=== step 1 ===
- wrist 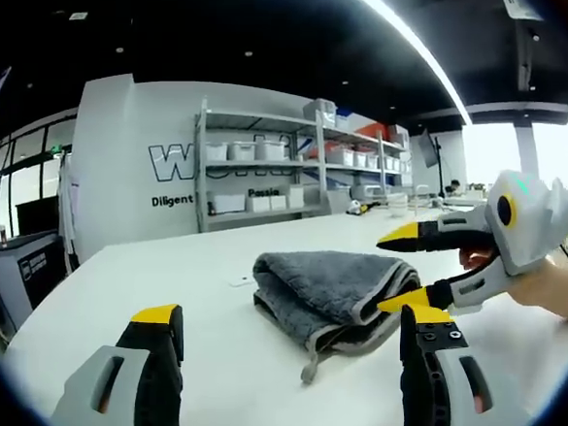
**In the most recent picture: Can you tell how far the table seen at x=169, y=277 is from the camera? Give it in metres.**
0.38

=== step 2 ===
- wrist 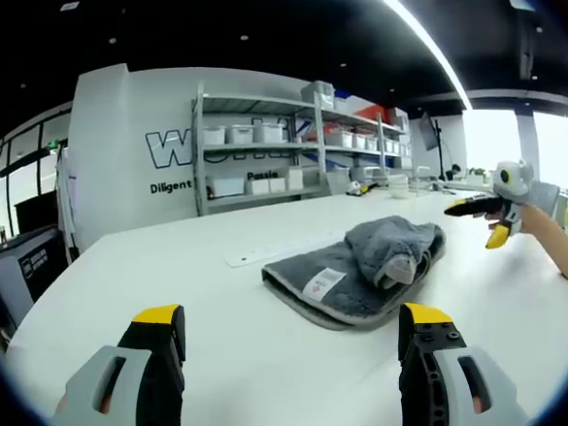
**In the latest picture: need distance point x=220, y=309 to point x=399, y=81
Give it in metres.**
4.58

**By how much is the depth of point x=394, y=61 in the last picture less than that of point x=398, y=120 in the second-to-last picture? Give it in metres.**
2.03

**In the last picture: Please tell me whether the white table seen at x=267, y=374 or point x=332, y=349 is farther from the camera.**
point x=332, y=349

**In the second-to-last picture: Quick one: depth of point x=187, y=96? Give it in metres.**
2.17

